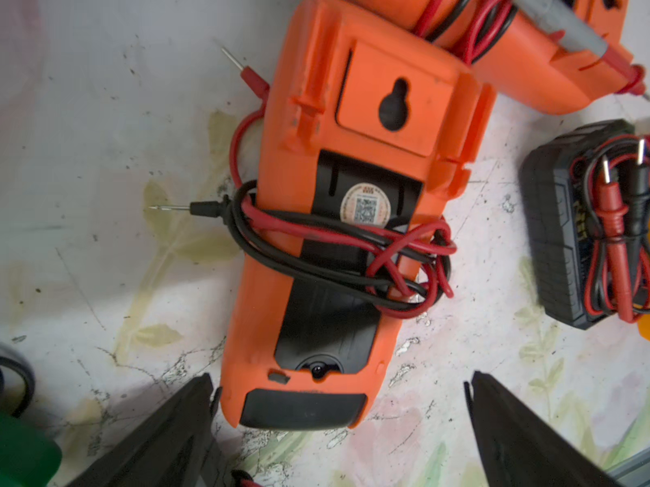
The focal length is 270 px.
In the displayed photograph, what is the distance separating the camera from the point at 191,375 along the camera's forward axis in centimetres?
15.2

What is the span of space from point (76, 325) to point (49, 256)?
0.032m

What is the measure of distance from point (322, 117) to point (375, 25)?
0.033m

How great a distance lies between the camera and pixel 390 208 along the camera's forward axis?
10.7 centimetres

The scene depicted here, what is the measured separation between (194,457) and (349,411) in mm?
69

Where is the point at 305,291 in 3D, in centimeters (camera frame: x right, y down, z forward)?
(-0.7, 1.8, 10.9)

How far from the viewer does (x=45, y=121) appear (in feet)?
0.387

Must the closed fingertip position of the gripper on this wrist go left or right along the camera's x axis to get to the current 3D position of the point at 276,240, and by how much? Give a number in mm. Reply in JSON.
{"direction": "left", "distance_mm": 24}

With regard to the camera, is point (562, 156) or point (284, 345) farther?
point (562, 156)

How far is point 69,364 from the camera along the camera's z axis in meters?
0.139

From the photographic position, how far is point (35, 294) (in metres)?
0.130

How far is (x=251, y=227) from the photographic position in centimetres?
10.3

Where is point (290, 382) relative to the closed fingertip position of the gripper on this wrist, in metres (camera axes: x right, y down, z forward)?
(-0.021, 0.007, 0.024)

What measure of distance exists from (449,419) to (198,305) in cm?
19.0

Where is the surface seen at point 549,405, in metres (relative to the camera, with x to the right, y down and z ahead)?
(0.190, 0.128, 0.222)

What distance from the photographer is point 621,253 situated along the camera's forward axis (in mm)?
144

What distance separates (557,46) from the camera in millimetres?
114

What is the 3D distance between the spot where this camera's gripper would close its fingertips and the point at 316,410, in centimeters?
4.1

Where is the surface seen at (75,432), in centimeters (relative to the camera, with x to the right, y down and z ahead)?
(-12.3, 8.7, 14.6)

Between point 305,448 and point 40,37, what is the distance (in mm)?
230

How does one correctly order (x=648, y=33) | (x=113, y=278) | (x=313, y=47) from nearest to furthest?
(x=313, y=47) < (x=113, y=278) < (x=648, y=33)

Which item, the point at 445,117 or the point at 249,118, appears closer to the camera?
the point at 445,117

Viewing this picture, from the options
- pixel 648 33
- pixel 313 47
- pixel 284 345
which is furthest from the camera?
pixel 648 33

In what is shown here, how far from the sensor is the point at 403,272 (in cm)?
11.4

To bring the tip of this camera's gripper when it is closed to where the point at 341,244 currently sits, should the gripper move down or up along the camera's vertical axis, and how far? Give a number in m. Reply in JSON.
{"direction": "up", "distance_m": 0.048}

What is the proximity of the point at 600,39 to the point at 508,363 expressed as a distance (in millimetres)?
194

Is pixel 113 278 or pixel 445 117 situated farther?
pixel 113 278
